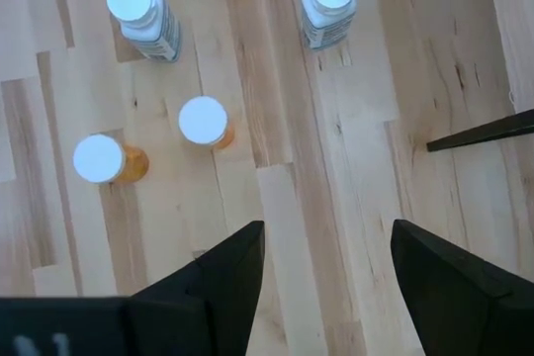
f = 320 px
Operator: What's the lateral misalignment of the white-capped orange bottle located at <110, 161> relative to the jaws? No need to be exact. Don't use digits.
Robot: left by one hundred eighty-six millimetres
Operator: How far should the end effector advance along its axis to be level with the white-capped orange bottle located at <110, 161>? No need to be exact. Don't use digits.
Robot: one hundred eighty-six millimetres
